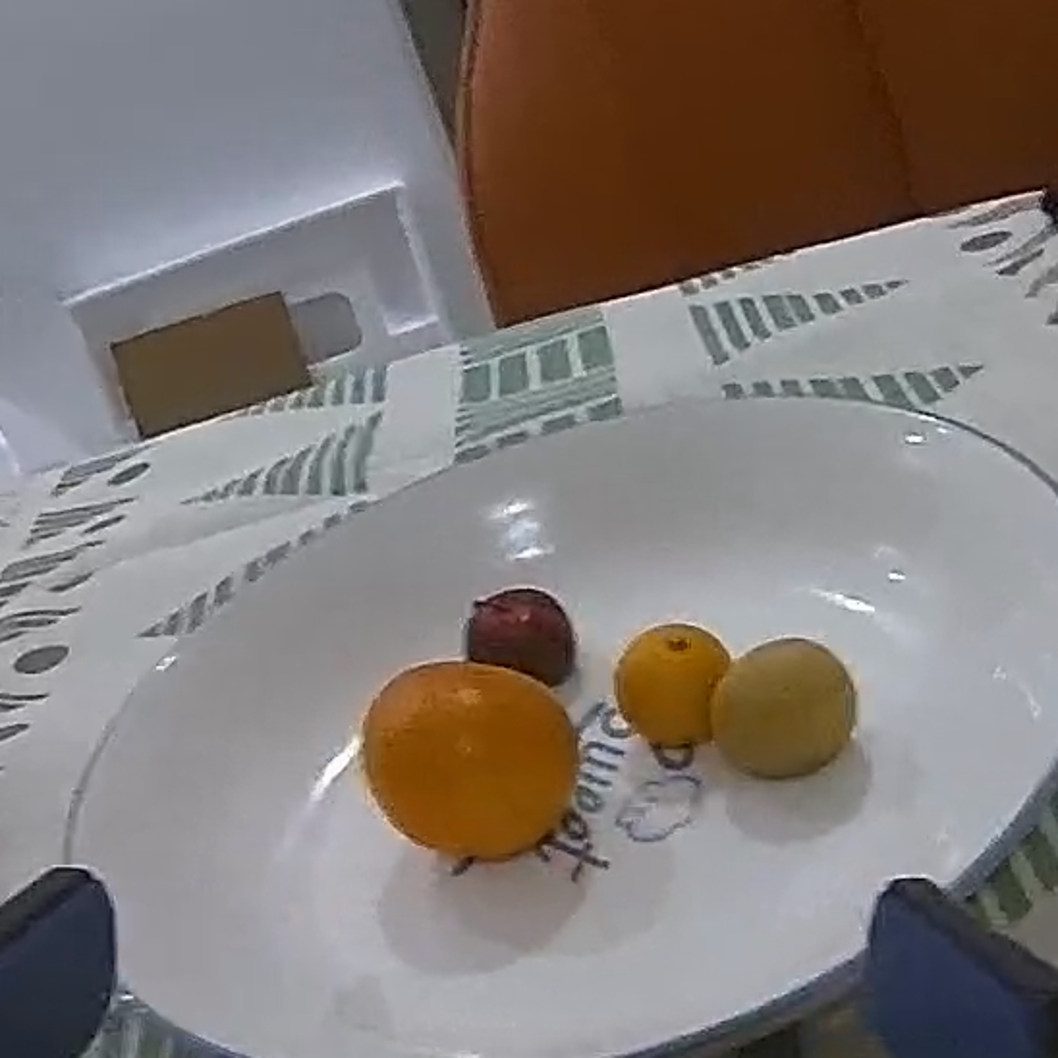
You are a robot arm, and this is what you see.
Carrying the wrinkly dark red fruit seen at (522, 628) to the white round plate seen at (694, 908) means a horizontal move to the right in the frame.
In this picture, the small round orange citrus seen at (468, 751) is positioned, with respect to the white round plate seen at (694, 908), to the left.
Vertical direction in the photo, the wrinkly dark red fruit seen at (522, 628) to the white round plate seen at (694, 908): down.
